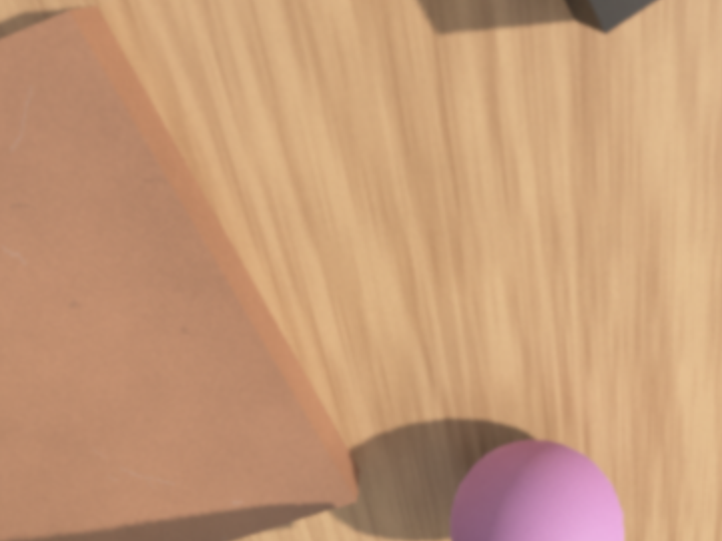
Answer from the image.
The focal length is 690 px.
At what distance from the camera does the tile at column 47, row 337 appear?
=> 0.117 metres.
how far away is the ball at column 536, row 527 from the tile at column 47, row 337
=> 0.083 metres.
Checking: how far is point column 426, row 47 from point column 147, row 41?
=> 0.039 metres.
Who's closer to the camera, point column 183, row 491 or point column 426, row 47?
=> Point column 426, row 47.
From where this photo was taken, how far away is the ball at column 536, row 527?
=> 0.105 metres.
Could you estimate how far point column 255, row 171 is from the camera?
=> 0.114 metres.
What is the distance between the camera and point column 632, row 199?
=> 0.111 metres.
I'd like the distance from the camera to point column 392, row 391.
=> 0.129 metres.
